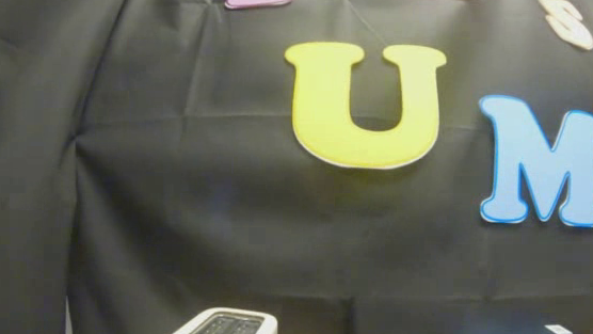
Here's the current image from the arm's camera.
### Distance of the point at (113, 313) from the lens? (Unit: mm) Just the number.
649

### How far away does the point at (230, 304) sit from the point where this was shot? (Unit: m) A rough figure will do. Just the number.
0.66

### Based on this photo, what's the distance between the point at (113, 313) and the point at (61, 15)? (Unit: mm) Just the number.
856

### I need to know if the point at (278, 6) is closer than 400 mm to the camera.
No

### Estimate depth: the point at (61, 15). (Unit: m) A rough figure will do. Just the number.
0.62

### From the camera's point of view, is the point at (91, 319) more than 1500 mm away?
No

